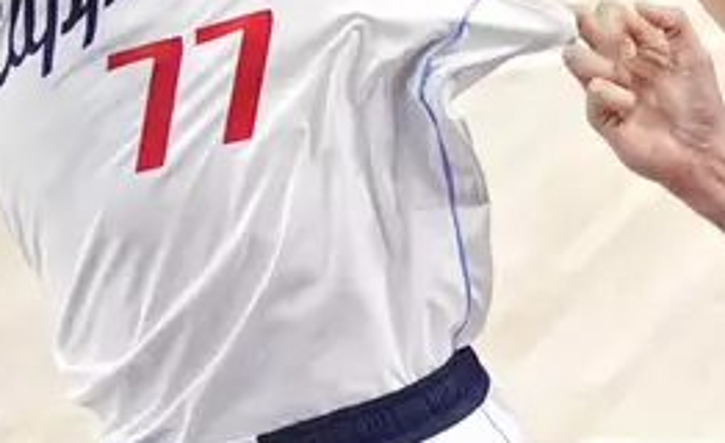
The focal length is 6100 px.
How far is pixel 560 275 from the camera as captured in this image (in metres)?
15.0

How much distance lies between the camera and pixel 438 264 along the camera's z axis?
833 centimetres

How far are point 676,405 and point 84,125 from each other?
5.49 m

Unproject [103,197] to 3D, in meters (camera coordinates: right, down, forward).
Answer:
(-0.35, -0.03, 8.29)

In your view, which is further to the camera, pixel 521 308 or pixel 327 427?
pixel 521 308

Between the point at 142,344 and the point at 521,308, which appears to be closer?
the point at 142,344

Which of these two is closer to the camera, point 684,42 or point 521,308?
point 684,42

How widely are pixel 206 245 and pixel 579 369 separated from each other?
5.91 m

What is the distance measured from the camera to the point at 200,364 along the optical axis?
834 centimetres

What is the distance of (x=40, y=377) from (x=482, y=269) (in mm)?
6022

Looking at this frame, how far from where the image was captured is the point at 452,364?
8430mm

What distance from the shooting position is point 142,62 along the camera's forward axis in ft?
26.9

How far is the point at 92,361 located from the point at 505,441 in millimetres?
600

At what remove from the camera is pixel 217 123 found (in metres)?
8.13

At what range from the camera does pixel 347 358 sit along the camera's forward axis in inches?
325

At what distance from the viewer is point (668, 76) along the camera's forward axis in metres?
7.36

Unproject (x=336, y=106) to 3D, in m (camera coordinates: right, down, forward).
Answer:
(-0.03, -0.15, 8.12)

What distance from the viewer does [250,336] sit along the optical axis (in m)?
8.25

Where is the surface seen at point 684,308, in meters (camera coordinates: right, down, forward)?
(0.77, 0.21, 14.62)

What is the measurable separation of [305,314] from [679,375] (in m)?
5.81

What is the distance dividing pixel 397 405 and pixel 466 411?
0.18 metres
